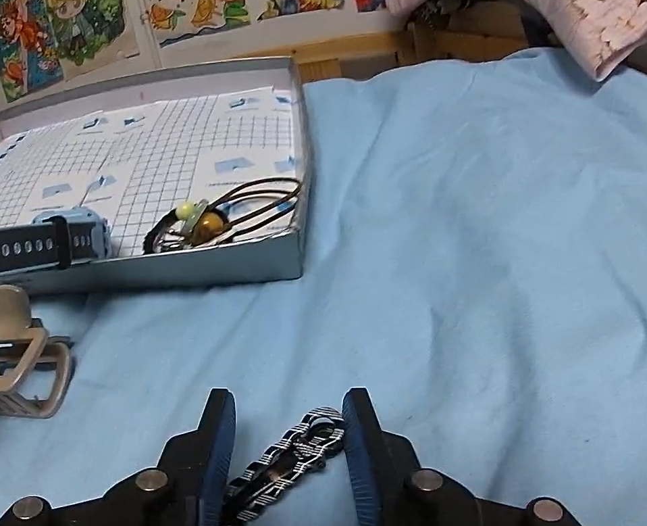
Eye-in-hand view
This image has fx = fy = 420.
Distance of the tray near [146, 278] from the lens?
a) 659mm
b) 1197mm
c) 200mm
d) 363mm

c

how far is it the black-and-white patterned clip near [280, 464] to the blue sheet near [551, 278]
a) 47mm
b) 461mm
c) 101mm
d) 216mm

c

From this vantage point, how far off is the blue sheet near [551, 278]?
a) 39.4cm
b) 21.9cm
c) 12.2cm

c

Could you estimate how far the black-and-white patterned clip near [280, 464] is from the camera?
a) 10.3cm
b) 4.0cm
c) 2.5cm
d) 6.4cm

a

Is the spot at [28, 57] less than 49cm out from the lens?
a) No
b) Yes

a

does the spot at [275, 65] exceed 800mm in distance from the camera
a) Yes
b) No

b

